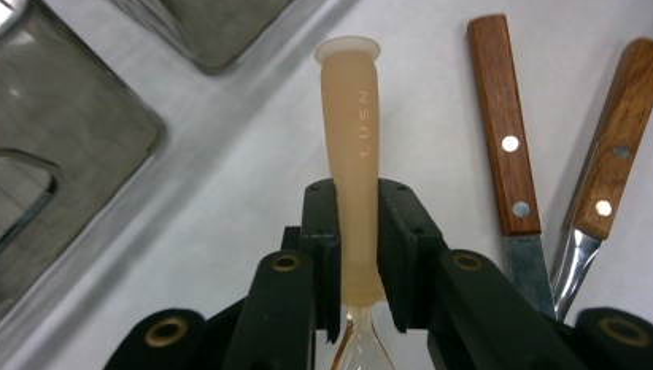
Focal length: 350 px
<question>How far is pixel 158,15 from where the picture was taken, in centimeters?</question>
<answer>It's about 12.6 cm away.</answer>
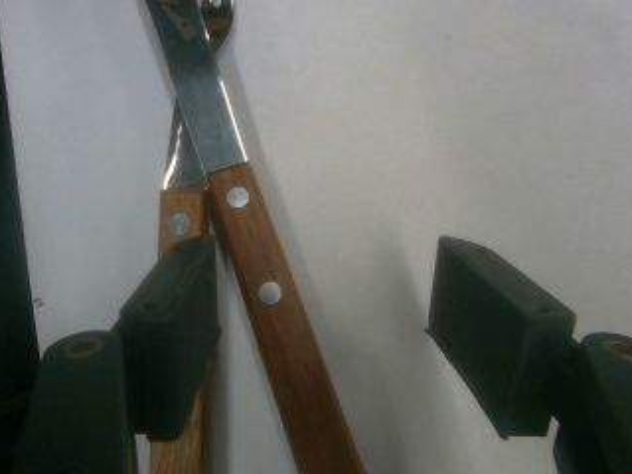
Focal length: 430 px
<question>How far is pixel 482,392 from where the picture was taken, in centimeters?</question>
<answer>It's about 7.9 cm away.</answer>
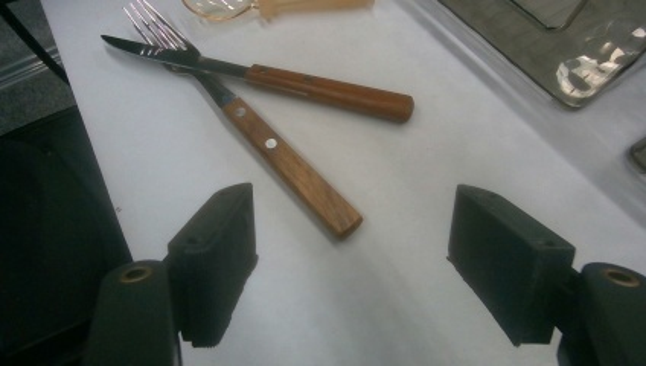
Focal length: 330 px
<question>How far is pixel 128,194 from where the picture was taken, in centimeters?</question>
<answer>It's about 17.5 cm away.</answer>
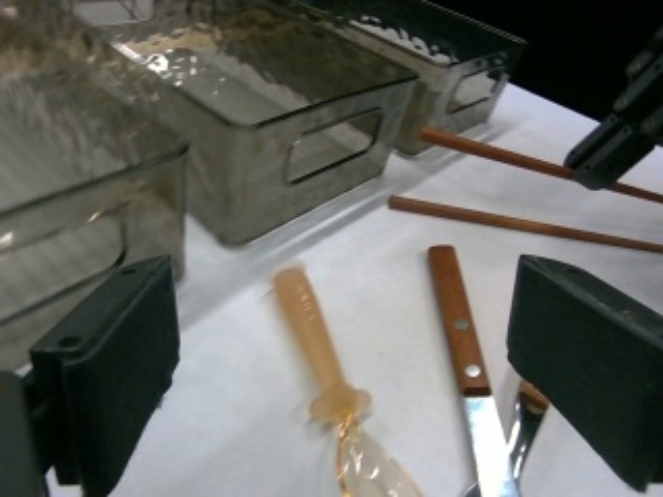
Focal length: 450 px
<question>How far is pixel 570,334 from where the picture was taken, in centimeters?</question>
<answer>It's about 8.1 cm away.</answer>
